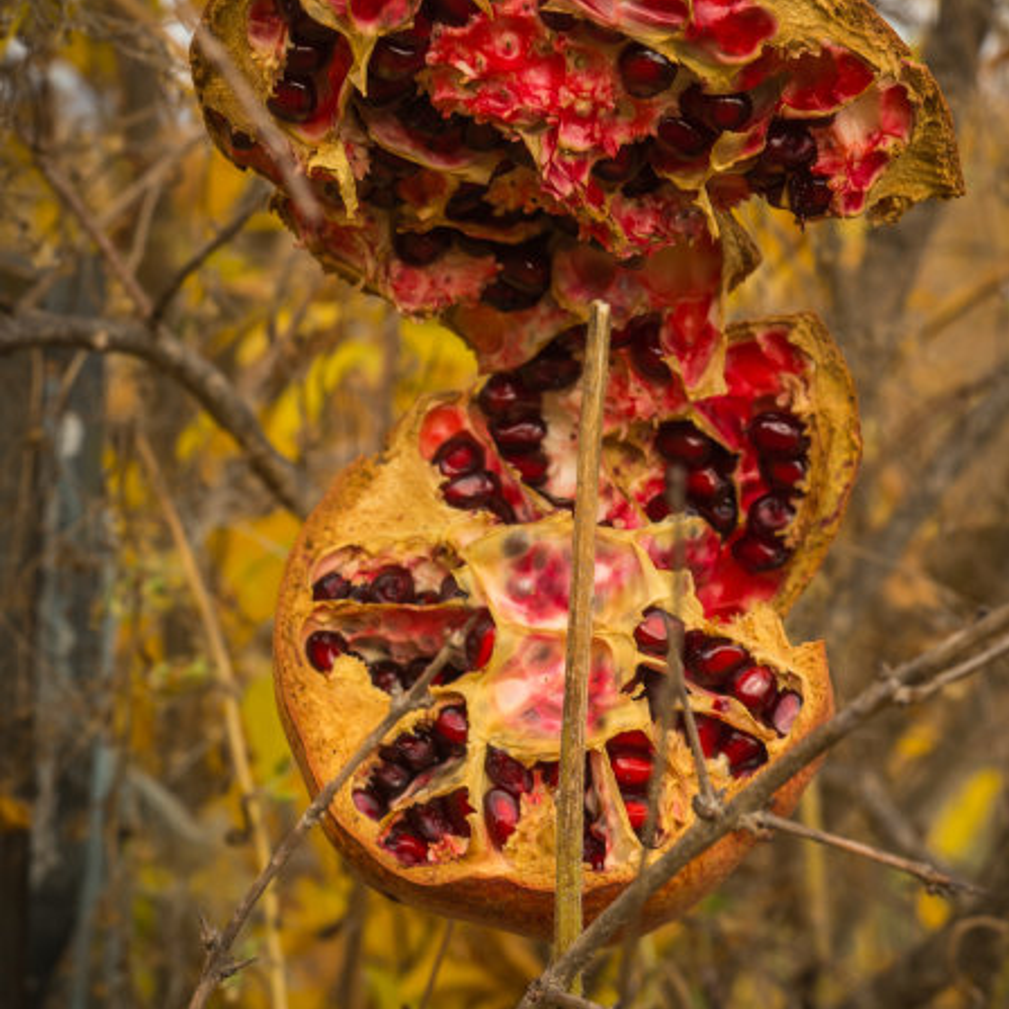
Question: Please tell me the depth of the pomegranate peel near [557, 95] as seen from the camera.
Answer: 0.282 metres

